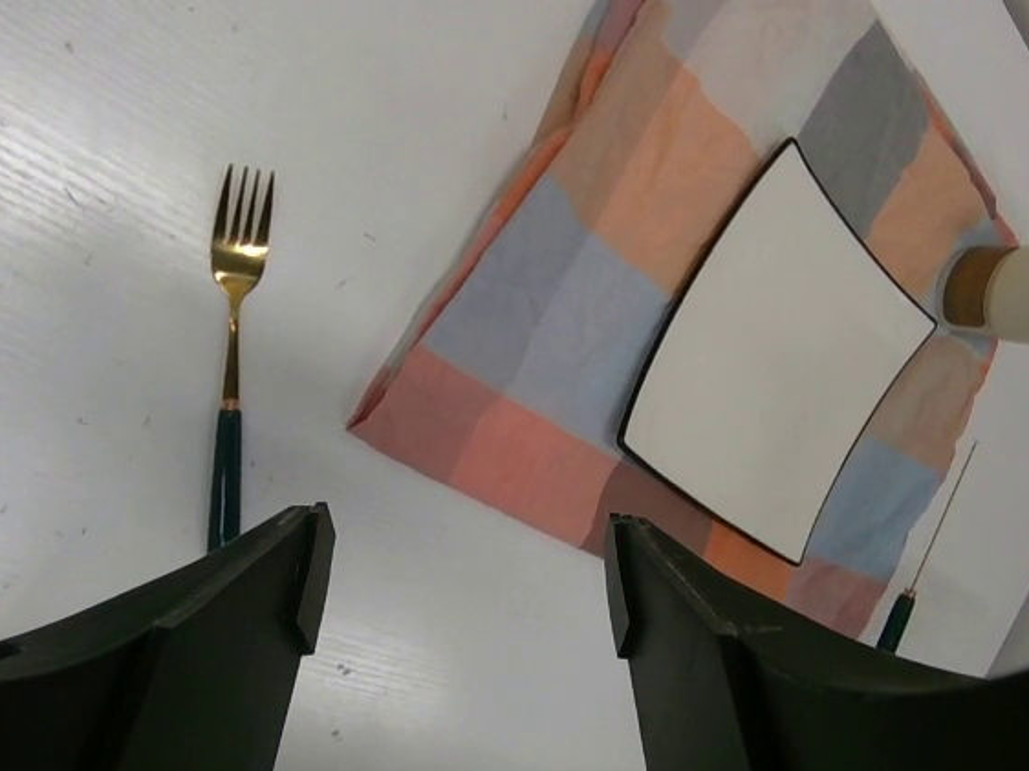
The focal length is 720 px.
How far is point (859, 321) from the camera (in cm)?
51.0
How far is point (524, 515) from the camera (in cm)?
42.8
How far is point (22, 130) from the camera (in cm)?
27.8
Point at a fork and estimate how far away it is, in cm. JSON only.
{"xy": [238, 242], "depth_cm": 32.2}
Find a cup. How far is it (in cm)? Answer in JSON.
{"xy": [1015, 293], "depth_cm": 50.9}
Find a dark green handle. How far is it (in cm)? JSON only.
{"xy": [226, 471], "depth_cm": 34.0}
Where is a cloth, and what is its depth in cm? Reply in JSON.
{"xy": [502, 392], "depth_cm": 39.3}
